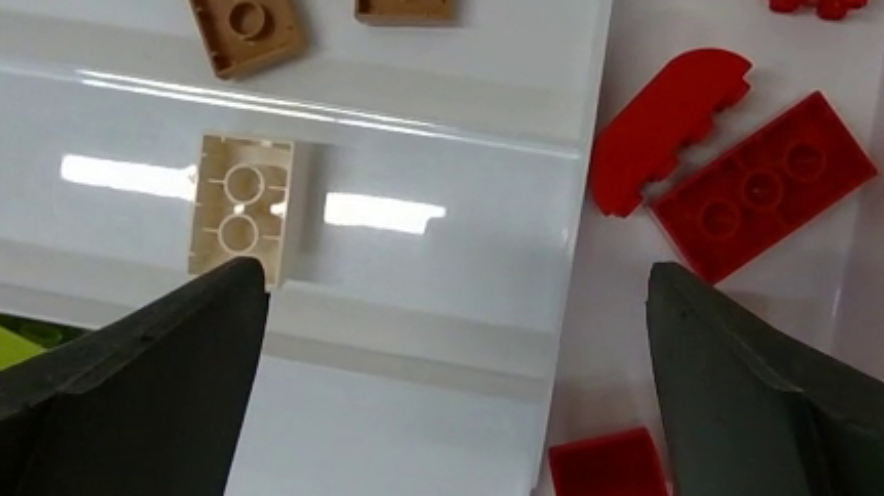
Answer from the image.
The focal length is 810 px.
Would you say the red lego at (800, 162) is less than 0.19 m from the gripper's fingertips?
Yes
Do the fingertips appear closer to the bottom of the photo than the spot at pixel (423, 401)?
No
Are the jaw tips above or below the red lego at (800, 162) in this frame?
Below
